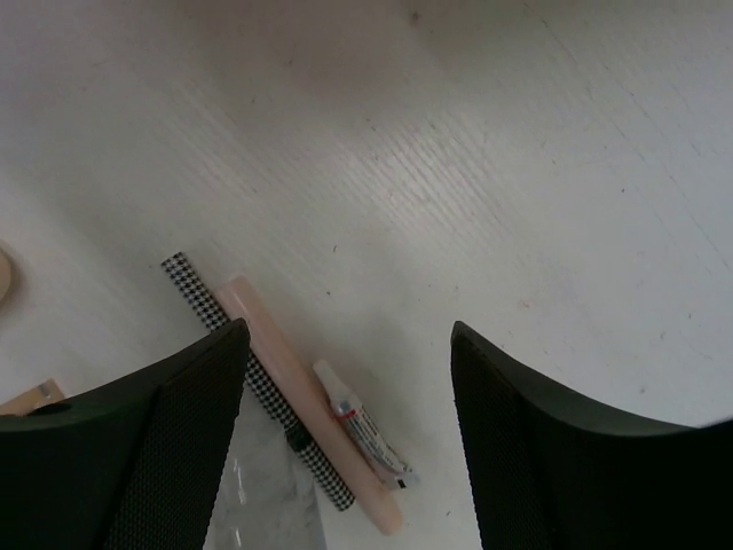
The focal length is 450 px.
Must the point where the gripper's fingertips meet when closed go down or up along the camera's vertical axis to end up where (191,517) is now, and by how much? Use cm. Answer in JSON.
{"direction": "down", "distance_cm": 3.7}

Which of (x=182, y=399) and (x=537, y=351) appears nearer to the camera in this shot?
(x=182, y=399)

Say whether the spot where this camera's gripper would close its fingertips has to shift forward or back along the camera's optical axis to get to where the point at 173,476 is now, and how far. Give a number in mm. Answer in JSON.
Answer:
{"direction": "back", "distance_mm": 57}

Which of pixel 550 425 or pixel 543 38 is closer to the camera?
pixel 550 425

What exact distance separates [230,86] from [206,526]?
5.88 inches

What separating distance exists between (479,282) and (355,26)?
0.380 feet

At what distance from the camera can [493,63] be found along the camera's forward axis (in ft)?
0.606

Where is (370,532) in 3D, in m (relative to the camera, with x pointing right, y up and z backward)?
(0.002, -0.115, -0.205)

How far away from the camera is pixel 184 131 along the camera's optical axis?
0.171 m

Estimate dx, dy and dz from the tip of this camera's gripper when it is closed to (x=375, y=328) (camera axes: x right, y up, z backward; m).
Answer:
(0.010, -0.003, -0.043)

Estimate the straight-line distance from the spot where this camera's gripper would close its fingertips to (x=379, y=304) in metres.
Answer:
0.044

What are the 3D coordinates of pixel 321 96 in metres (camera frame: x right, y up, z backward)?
(-0.018, 0.073, -0.177)

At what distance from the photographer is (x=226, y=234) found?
0.178 metres

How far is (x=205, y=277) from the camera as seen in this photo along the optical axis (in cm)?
18.0

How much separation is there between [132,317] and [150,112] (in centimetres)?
8.0

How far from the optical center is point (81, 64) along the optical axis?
16.3cm

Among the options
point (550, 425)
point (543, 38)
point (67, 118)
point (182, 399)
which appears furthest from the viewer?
point (543, 38)

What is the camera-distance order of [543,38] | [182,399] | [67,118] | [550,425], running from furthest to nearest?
[543,38]
[67,118]
[182,399]
[550,425]

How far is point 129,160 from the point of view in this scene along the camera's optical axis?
0.556ft

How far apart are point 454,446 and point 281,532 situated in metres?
0.084

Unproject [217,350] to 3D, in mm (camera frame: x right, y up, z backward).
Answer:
(-40, -18, -118)

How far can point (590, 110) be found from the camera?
0.635 ft

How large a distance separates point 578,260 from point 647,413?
87 mm

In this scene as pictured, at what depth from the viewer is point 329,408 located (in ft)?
0.635

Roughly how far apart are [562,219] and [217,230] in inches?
5.84

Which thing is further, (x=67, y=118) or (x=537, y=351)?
(x=537, y=351)

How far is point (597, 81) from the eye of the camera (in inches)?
7.57
